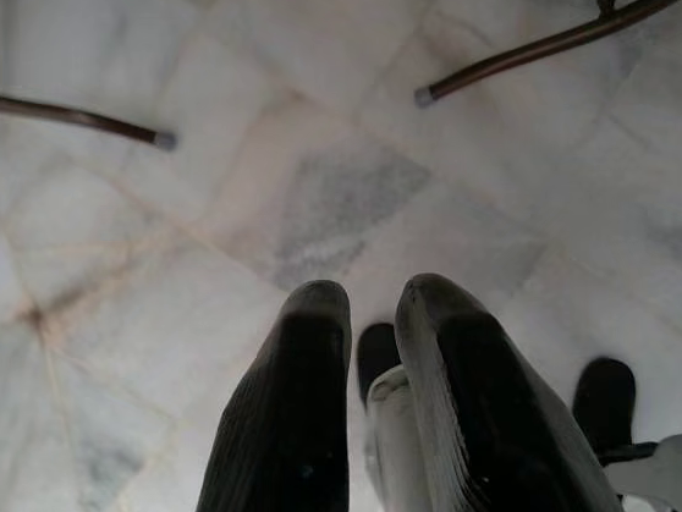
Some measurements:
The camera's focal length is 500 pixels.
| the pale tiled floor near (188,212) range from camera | 691mm |
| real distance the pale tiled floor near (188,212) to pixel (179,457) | 328mm |
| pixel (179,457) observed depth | 656mm |
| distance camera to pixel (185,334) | 675mm |
